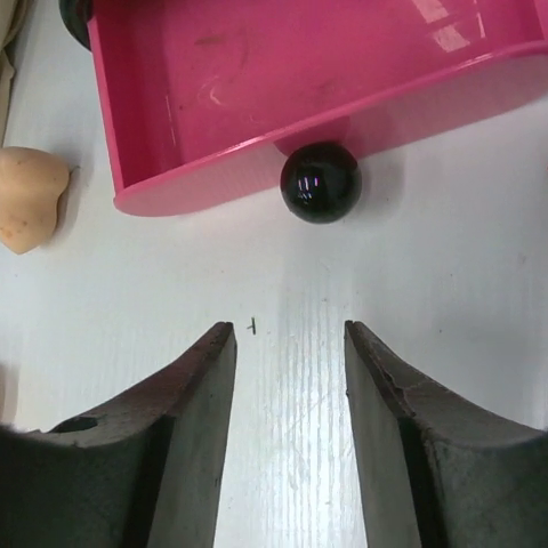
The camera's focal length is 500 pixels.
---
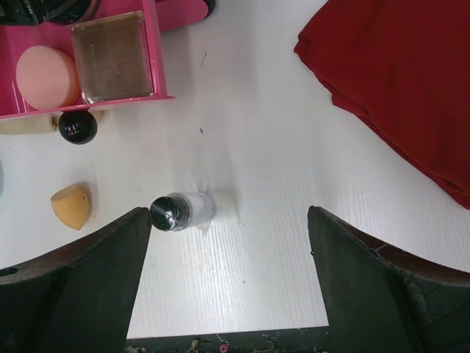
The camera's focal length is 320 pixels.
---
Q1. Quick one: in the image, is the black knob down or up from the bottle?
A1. up

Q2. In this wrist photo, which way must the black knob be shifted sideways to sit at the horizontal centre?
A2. right

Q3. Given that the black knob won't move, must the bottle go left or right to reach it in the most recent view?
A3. left

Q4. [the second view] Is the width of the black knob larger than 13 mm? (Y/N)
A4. Y.

